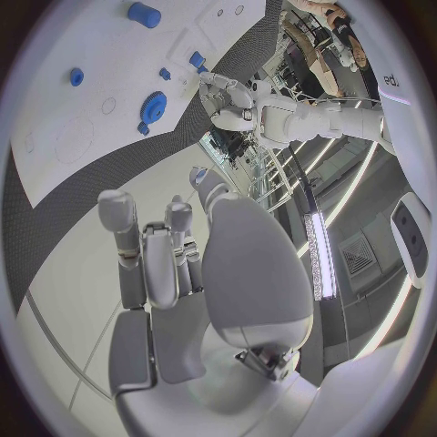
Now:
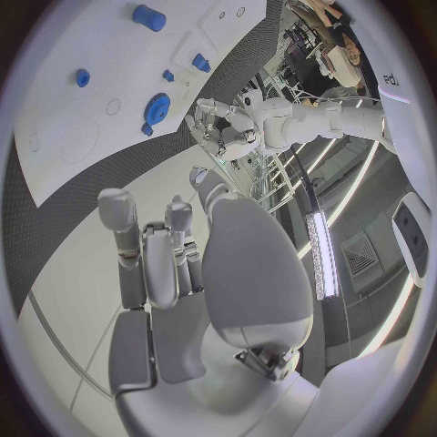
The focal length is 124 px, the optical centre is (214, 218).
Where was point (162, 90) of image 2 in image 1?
[158, 88]
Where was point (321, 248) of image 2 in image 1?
[319, 249]
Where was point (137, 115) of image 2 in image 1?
[133, 114]
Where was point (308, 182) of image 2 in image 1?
[306, 182]
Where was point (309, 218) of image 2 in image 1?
[308, 218]
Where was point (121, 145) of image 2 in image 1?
[117, 144]
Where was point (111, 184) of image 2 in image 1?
[107, 184]
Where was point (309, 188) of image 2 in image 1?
[308, 188]
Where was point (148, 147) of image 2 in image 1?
[145, 146]
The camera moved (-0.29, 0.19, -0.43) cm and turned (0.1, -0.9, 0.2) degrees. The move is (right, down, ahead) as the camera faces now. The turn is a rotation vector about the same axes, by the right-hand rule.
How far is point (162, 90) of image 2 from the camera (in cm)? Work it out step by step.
Match in image 1: (158, 88)
Lens distortion: too large to triangulate
Estimated depth ≈ 17.9 cm
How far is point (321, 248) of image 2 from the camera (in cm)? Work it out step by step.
Match in image 1: (319, 249)
Lens distortion: too large to triangulate
Estimated depth ≈ 48.3 cm
